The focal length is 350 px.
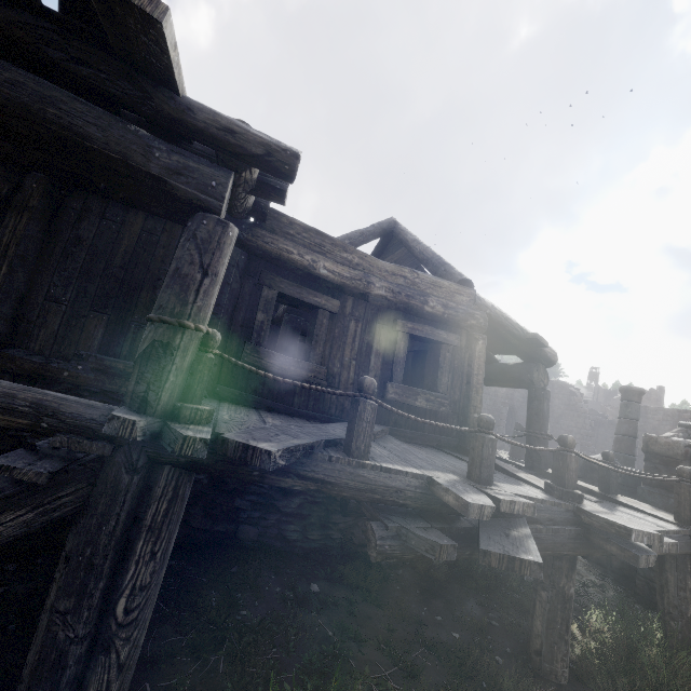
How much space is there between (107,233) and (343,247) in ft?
11.2

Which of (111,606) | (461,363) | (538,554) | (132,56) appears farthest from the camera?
(461,363)

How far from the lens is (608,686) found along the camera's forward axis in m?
3.86

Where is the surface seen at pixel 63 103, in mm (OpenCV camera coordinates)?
(-2171, -1864, 2656)

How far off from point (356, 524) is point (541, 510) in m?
2.78

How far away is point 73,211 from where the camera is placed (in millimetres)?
4516

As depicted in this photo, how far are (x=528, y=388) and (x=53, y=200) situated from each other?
8.74 metres

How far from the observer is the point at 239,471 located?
110 inches

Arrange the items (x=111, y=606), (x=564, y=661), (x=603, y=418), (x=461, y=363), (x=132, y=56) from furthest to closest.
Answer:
(x=603, y=418) → (x=461, y=363) → (x=564, y=661) → (x=132, y=56) → (x=111, y=606)

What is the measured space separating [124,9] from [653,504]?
986 cm

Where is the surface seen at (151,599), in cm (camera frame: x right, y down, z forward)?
(-147, 193, 262)

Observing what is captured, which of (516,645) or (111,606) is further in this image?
(516,645)

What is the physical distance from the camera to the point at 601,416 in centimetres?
3522

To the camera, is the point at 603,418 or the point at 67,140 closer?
the point at 67,140

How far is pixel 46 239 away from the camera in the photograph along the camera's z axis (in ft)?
14.4

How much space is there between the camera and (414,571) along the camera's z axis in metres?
5.51

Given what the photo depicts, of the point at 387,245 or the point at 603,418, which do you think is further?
the point at 603,418

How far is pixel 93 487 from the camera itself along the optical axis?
2457 millimetres

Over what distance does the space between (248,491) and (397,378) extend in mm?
2929

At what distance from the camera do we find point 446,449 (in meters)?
6.01

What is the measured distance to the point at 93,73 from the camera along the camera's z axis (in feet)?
8.84

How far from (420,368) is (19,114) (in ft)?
23.7

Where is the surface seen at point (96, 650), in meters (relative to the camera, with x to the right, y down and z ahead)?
(-1.71, 2.10, 2.38)
